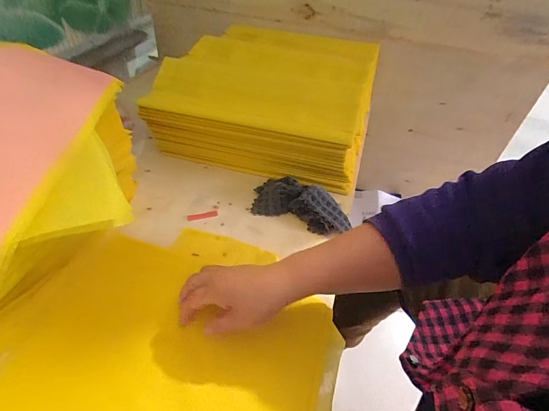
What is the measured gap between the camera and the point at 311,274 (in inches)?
12.90

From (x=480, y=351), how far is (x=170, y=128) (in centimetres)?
53.2

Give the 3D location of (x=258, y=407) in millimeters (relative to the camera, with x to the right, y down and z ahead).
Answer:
(-16, 203, 322)

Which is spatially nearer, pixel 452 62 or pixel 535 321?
pixel 535 321

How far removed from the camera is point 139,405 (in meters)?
0.316

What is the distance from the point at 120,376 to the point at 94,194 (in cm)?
19.5

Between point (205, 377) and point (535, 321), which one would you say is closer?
point (535, 321)

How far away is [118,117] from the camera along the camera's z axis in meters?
0.457

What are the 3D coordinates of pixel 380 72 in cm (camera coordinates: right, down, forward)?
(25.7, -32.6, 79.3)

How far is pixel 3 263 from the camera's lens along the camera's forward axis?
217 millimetres

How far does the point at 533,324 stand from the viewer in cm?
20.8

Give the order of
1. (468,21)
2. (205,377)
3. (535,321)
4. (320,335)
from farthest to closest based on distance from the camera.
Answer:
1. (468,21)
2. (320,335)
3. (205,377)
4. (535,321)

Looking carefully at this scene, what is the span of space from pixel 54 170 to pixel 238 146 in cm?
31.7

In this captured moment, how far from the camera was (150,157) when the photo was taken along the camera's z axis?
2.014 ft

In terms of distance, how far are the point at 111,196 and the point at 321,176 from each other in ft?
1.195

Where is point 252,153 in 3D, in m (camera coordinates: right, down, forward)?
(-0.039, -0.091, 0.561)

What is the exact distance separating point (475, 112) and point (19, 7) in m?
1.008

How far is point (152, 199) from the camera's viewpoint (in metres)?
0.537

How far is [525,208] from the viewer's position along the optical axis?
0.308 m

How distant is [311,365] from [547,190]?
0.288 metres

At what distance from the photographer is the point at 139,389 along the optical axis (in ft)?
1.068

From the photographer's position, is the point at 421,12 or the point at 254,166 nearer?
the point at 254,166

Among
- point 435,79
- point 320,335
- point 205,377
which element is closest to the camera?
point 205,377
